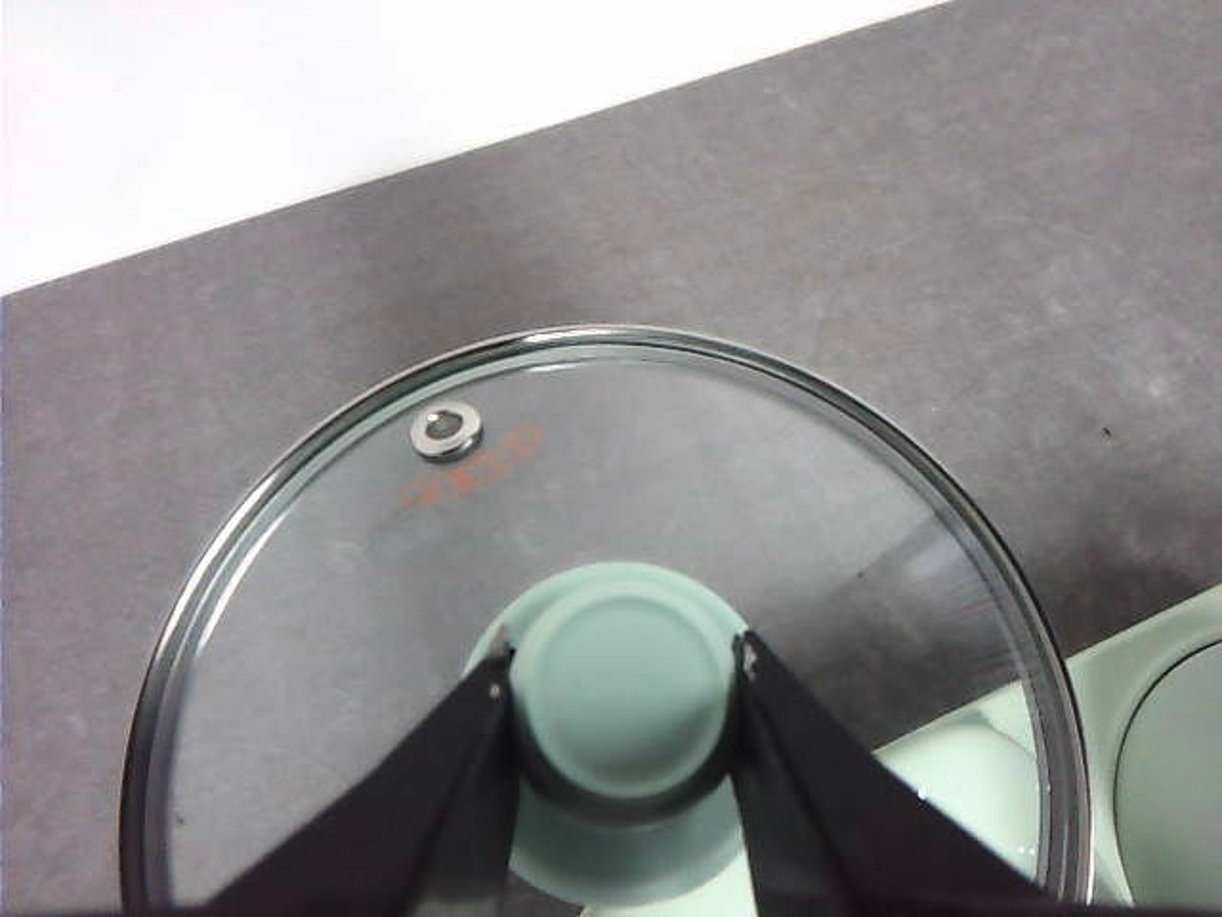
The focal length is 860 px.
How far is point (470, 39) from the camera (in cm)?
44.7
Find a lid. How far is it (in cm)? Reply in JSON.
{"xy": [516, 463], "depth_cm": 17.4}
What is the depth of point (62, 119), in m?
0.387
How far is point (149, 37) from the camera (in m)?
0.381
